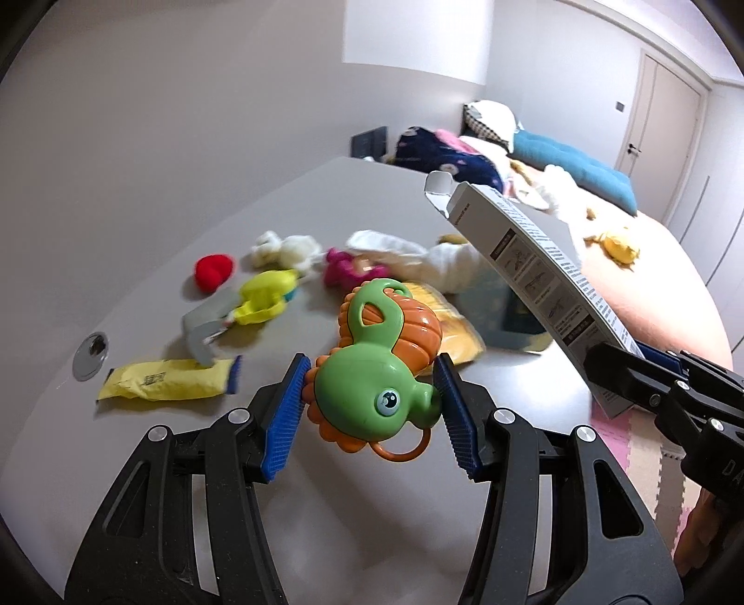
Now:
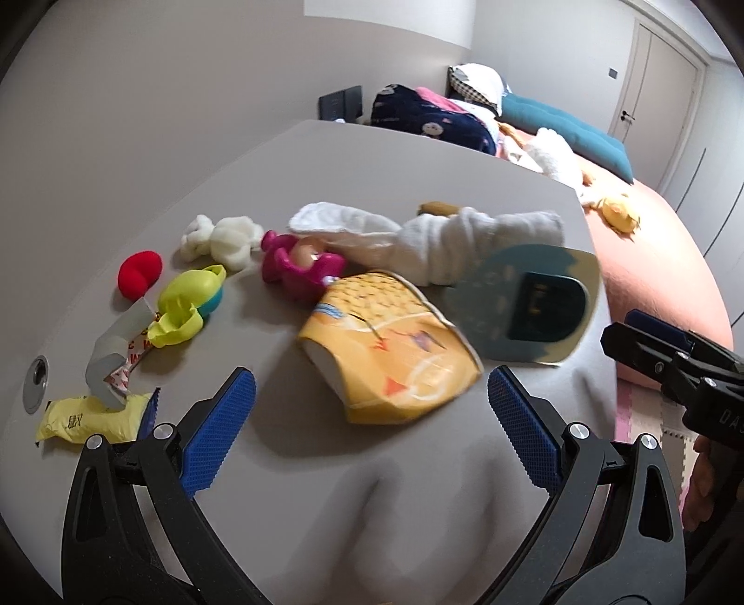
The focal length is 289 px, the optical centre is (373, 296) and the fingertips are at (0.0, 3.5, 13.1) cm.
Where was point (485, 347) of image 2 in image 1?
[484, 334]
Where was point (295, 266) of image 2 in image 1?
[355, 274]
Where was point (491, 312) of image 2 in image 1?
[488, 309]
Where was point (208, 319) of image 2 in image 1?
[287, 306]
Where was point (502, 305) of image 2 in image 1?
[496, 305]
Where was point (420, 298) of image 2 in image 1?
[441, 299]
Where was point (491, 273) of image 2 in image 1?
[489, 282]
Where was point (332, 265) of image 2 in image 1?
[381, 274]
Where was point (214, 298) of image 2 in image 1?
[292, 291]
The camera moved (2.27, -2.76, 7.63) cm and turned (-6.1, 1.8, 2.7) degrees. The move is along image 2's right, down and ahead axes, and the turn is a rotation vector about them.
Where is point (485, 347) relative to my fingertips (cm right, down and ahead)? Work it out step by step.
In image 1: (484, 334)
Lens distortion: small
Corrected for the turn = (484, 334) rotated by (6.1, -1.8, -2.7) degrees = (474, 298)
Shift in y = 298 − 347 = -49 px
Pixels from centre = 298 − 296 = 2 px
Depth = (focal length × move down − pixels from centre × move ahead) / shift = (289 × (-2.76) − 2 × 7.63) / (-49) = (-797.64 − 15.26) / (-49) = -812.9 / (-49) = 16.6 cm
Right of the camera ≈ 6.9 cm
Down from the camera ≈ 3.2 cm
Offset = (right, down, depth) − fingertips = (6.9, 3.2, 16.6) − (0.0, 3.5, 13.1) = (6.9, -0.3, 3.5) cm
Between the fingers? no
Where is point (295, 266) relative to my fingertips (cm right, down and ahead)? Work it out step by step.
In image 1: (355, 274)
Lens distortion: small
Corrected for the turn = (355, 274) rotated by (6.1, -1.8, -2.7) degrees = (344, 244)
Shift in x = 344 − 295 = 49 px
Pixels from centre = 344 − 373 = -29 px
Depth = (focal length × move right − pixels from centre × move ahead) / shift = (289 × 2.27 − (-29) × 7.63) / 49 = (656.03 − (-221.27)) / 49 = 877.3 / 49 = 17.9 cm
Right of the camera ≈ -5.0 cm
Down from the camera ≈ -1.9 cm
Offset = (right, down, depth) − fingertips = (-5.0, -1.9, 17.9) − (0.0, 3.5, 13.1) = (-5.0, -5.4, 4.8) cm
Between the fingers? no
